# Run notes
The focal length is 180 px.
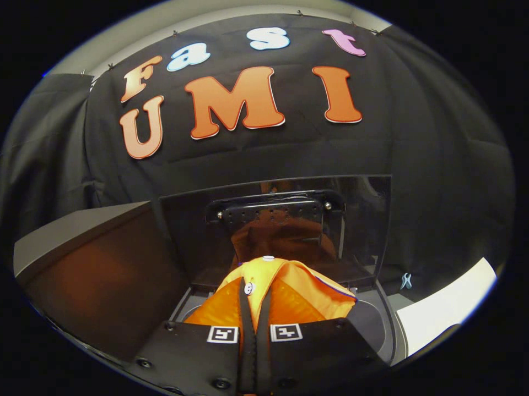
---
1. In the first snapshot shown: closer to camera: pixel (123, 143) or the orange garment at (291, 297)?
orange garment at (291, 297)
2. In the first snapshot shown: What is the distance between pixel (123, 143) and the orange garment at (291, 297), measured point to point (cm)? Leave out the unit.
101.7
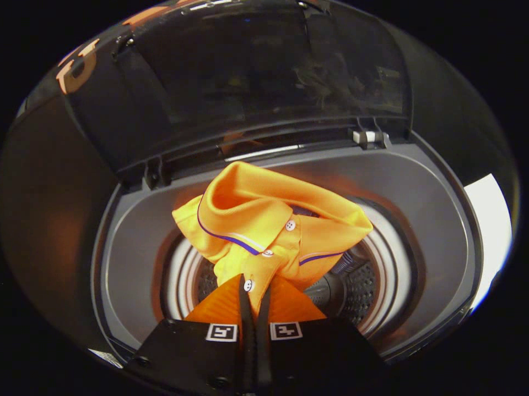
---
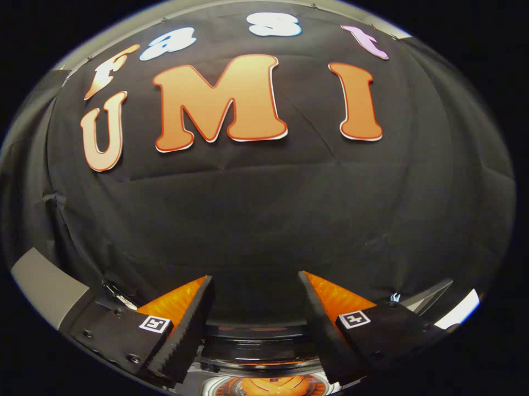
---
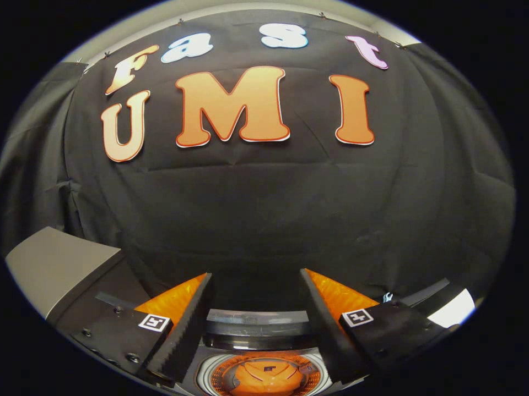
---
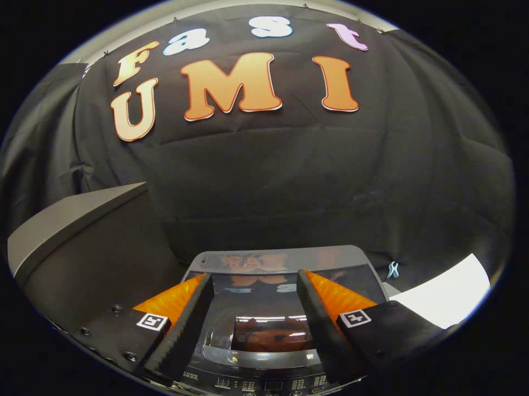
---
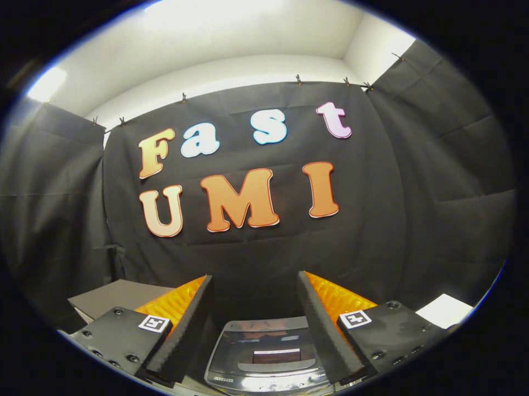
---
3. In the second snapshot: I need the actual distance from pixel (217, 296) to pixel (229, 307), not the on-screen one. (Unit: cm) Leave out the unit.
1.5
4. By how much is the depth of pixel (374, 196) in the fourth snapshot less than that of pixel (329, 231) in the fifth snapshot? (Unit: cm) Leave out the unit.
20.0
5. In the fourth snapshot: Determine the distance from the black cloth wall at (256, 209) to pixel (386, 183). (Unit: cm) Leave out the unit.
50.9
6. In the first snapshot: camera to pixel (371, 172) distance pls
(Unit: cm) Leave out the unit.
62.3
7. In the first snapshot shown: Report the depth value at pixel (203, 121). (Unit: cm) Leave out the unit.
60.6
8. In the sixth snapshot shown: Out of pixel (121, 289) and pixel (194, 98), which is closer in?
pixel (121, 289)
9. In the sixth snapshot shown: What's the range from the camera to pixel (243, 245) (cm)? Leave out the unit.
85.1
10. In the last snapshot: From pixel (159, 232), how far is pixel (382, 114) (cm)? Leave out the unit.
170.4
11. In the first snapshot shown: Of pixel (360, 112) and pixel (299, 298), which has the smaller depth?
pixel (299, 298)
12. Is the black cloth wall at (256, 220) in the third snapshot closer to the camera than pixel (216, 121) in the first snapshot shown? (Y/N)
Y
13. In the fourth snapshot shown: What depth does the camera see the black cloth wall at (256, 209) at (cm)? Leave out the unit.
58.4
